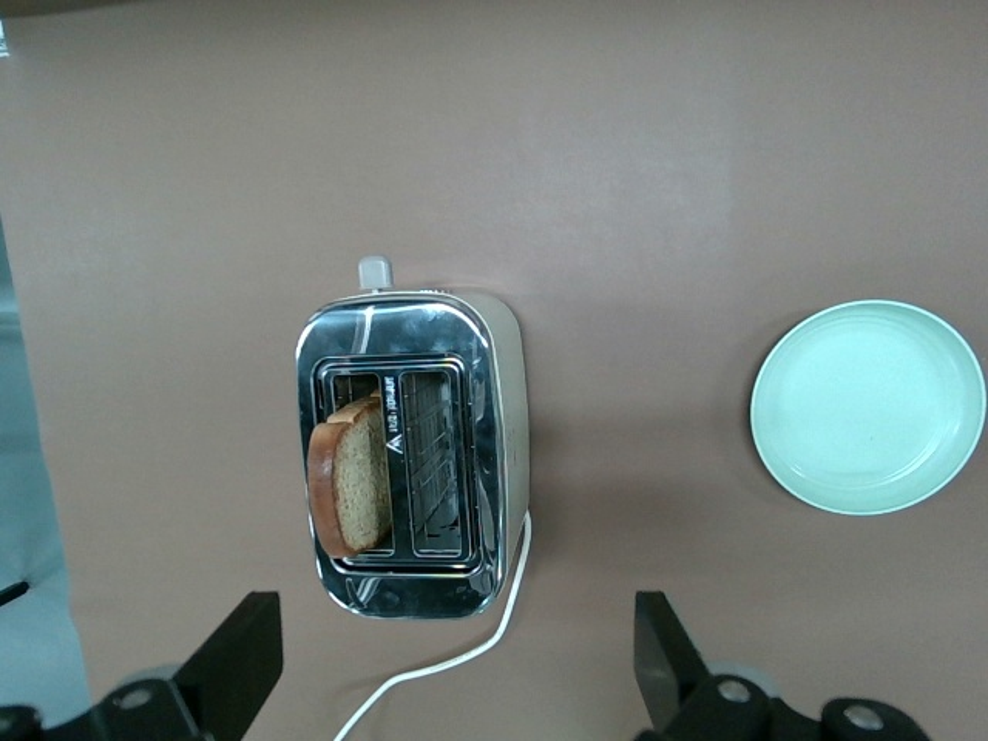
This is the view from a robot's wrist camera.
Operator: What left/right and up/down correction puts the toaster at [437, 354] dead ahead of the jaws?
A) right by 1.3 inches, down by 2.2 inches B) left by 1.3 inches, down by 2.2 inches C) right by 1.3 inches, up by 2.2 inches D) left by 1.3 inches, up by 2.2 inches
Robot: D
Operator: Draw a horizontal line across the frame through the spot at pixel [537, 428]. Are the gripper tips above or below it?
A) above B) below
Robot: B
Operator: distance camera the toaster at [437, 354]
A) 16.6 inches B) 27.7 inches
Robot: A
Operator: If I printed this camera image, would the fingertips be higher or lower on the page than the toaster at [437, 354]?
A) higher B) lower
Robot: B
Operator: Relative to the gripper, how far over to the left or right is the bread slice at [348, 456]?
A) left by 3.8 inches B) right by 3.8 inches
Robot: A
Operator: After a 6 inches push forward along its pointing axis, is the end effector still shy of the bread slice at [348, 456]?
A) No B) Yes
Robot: B
